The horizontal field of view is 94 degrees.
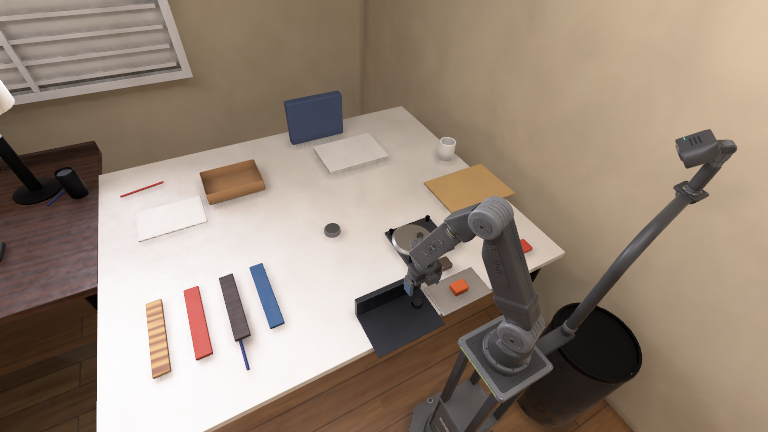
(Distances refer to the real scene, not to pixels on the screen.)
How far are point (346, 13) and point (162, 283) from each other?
2.293m

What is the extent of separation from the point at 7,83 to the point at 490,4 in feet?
8.480

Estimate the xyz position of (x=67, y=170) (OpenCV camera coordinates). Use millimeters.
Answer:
(-1353, -195, 1546)

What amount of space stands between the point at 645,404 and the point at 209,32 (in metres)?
3.153

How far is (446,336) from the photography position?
200.6cm

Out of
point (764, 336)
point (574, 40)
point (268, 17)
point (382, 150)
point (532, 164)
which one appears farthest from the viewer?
point (268, 17)

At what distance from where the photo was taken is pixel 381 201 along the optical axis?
1673 millimetres

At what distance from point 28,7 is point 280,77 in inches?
54.09

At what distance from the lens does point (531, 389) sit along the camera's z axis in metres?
1.626

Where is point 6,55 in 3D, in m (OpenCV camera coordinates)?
(-1.991, -0.847, 1.908)

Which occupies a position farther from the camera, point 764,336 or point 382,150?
point 382,150

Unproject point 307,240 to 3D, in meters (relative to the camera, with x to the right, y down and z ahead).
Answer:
(-0.314, 0.101, 1.485)

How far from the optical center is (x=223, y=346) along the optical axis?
1155mm

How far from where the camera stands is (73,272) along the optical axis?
4.352 feet

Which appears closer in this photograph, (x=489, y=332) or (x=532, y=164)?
(x=489, y=332)

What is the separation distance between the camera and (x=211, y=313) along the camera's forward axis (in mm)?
1235

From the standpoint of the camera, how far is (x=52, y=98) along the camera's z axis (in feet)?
6.795

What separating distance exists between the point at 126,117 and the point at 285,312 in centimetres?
208.6

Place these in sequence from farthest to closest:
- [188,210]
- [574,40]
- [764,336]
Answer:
1. [188,210]
2. [574,40]
3. [764,336]

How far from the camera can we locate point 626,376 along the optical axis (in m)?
1.326

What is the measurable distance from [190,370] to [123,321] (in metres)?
0.318

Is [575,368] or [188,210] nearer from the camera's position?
[575,368]

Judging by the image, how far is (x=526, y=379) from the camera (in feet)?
3.137
